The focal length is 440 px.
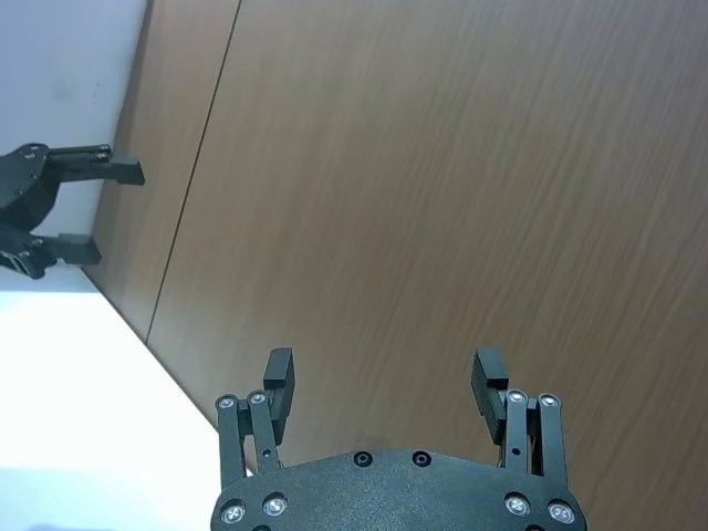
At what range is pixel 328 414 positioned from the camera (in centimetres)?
44.6

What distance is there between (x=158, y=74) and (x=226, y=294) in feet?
1.568

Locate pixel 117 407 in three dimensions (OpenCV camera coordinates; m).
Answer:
(-0.300, 0.178, 0.543)

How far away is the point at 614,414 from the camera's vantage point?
284mm

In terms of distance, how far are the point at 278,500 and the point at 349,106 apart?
429 millimetres

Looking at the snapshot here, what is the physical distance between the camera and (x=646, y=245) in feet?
0.920

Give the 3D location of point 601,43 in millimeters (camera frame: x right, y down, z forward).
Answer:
(176, -160, 309)

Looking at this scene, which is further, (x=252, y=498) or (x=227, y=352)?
(x=227, y=352)

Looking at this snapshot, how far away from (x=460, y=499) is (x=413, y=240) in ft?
1.000

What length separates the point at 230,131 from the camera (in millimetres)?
613

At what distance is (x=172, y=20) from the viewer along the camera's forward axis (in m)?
0.773

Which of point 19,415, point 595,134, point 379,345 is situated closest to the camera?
point 595,134

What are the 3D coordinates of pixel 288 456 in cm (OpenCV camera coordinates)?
(-7.5, 21.1, 47.9)

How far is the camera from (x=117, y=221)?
0.843 meters

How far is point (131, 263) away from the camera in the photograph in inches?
30.99

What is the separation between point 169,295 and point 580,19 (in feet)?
2.066

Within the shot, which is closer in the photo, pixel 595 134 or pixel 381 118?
pixel 595 134

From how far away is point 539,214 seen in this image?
1.072 feet

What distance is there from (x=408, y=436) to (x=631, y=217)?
248 mm

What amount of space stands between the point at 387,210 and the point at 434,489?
1.090ft

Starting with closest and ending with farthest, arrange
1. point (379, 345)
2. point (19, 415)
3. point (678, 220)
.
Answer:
point (678, 220)
point (379, 345)
point (19, 415)

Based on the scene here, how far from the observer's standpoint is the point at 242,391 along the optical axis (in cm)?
54.1
